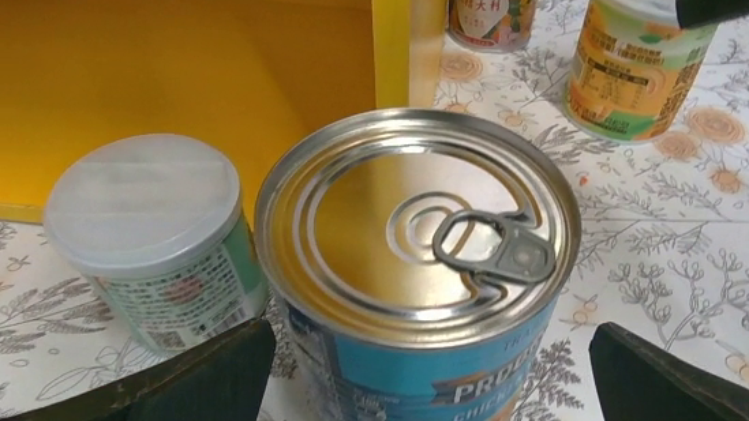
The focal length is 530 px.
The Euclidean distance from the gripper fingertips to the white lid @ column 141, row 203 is 121mm.
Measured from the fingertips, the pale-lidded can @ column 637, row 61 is 228mm away.
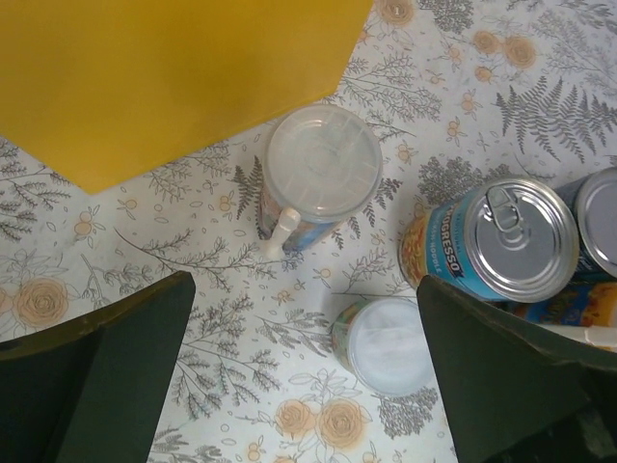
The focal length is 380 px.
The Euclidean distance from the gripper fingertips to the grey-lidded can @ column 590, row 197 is 238mm.
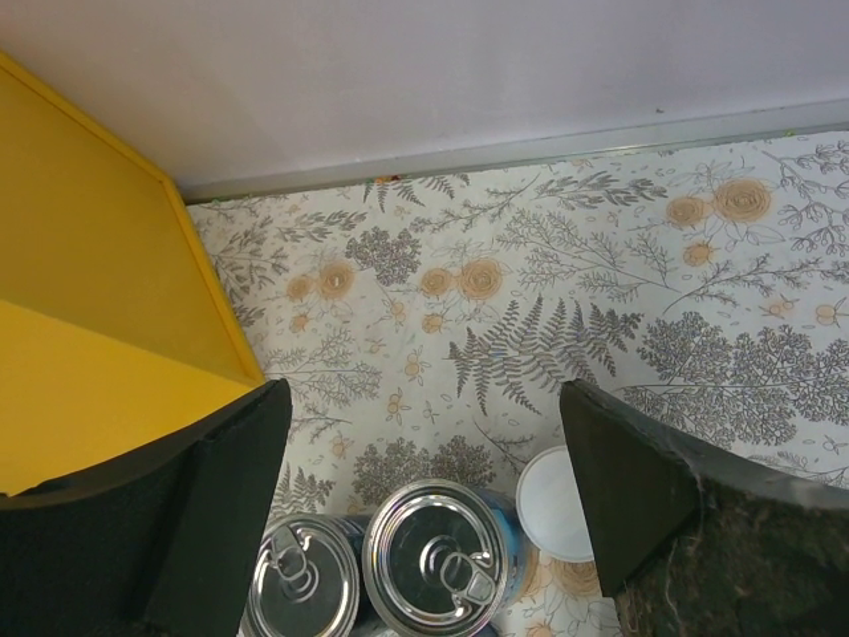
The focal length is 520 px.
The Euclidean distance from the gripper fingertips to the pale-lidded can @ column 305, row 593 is 225mm.
